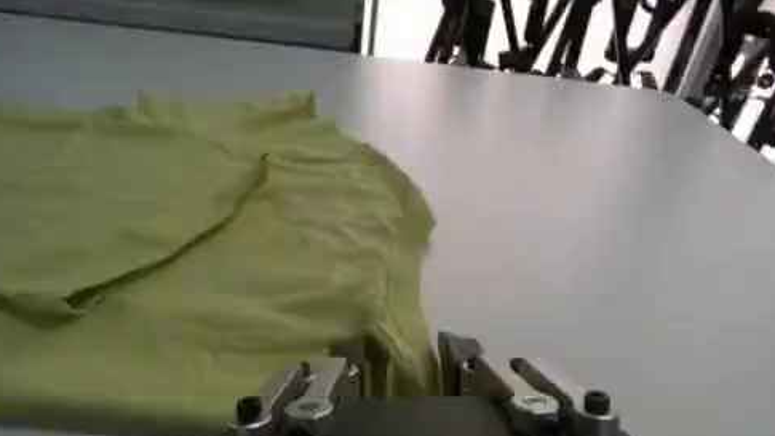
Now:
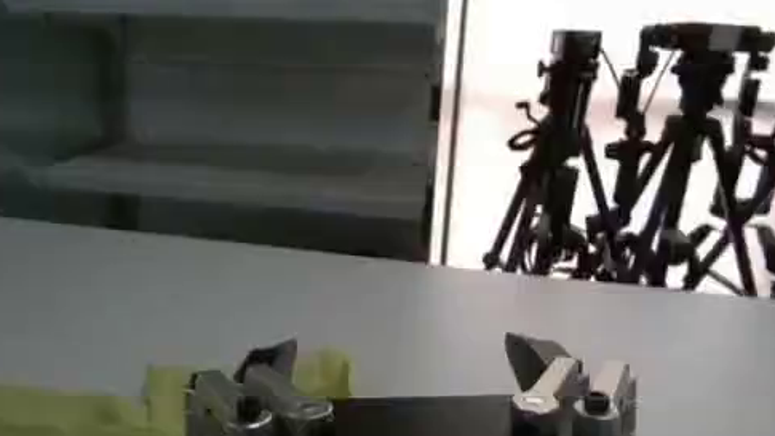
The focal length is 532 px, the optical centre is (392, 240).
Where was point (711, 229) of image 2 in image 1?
[605, 72]
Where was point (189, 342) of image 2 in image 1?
[168, 86]
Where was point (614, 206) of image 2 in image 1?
[524, 45]
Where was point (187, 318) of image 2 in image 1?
[160, 73]
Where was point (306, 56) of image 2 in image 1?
out of view
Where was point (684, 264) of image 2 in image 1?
hidden
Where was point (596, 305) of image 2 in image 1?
[507, 82]
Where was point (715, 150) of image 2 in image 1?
out of view
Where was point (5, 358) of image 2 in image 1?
out of view
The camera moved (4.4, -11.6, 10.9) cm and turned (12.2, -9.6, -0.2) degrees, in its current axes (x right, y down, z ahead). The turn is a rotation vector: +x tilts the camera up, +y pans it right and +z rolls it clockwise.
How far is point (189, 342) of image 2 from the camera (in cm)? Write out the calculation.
Match in image 1: (168, 86)
Lens distortion: small
Corrected for the turn = (168, 86) rotated by (-12.2, 9.6, 0.2) degrees = (273, 208)
Disparity in y = 208 - 342 = -134 px
Pixels from centre = 208 - 240 = -32 px
Depth = (focal length * move down - pixels from centre * move ahead) / disparity = (532 * (-11.6) - (-32) * 10.9) / (-134) = (-6171.2 - (-348.8)) / (-134) = -5822.4 / (-134) = 43.5 cm
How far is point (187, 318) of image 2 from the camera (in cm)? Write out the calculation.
Match in image 1: (160, 73)
Lens distortion: small
Corrected for the turn = (160, 73) rotated by (-12.2, 9.6, 0.2) degrees = (267, 197)
Disparity in y = 197 - 318 = -121 px
Pixels from centre = 197 - 240 = -43 px
Depth = (focal length * move down - pixels from centre * move ahead) / disparity = (532 * (-11.6) - (-43) * 10.9) / (-121) = (-6171.2 - (-468.7)) / (-121) = -5702.5 / (-121) = 47.1 cm
